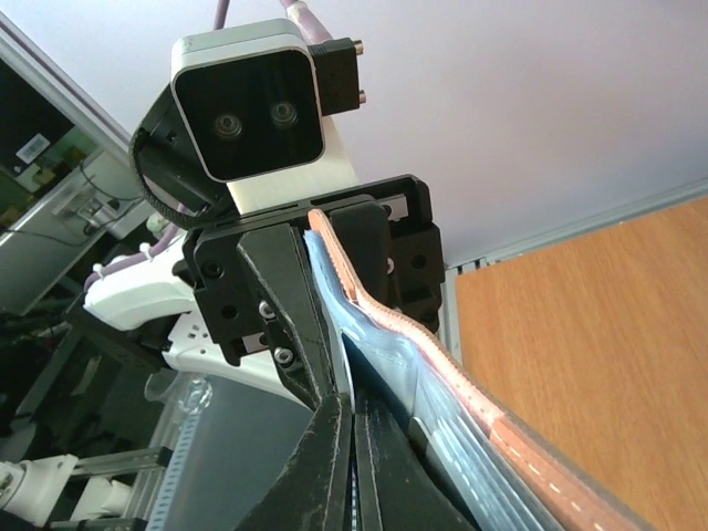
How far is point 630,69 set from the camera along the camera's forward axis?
19.82 inches

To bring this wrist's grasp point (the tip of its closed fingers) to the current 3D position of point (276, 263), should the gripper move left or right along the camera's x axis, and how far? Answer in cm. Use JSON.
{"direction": "left", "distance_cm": 2.4}

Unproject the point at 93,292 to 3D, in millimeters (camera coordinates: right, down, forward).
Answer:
(-242, 28, 406)

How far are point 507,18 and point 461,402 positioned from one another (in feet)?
1.73

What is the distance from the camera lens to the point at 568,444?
1.463 ft

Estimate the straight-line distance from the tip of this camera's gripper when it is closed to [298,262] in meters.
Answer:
0.06

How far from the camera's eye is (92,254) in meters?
0.84

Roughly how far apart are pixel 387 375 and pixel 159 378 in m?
0.81

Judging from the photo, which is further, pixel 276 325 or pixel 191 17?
pixel 191 17

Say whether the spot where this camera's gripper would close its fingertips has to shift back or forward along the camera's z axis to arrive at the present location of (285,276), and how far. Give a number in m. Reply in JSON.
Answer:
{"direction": "forward", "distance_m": 0.039}

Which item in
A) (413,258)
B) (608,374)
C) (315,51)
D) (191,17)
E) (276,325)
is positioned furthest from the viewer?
(191,17)

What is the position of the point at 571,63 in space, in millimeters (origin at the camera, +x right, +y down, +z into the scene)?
(259, -234, 506)

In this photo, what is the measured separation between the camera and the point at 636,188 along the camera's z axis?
61.4 cm

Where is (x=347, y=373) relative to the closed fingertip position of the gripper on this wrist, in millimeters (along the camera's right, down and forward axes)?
(-1, -8, 5)

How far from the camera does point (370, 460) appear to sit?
6.8 centimetres

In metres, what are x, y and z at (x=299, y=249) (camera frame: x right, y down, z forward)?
(-0.017, -0.004, 0.141)

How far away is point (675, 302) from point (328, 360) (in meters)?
0.52

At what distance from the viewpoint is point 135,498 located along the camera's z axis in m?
0.76

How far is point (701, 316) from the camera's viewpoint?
45.3 cm

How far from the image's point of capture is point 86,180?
784 millimetres

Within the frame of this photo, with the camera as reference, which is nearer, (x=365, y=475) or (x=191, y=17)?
(x=365, y=475)

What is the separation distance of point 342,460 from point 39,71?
0.70 m

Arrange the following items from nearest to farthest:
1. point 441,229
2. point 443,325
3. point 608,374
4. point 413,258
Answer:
1. point 413,258
2. point 608,374
3. point 443,325
4. point 441,229

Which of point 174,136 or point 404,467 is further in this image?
point 174,136

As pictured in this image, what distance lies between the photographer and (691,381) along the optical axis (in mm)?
422

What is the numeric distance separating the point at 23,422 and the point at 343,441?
9.625 feet

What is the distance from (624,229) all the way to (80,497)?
41.87 inches
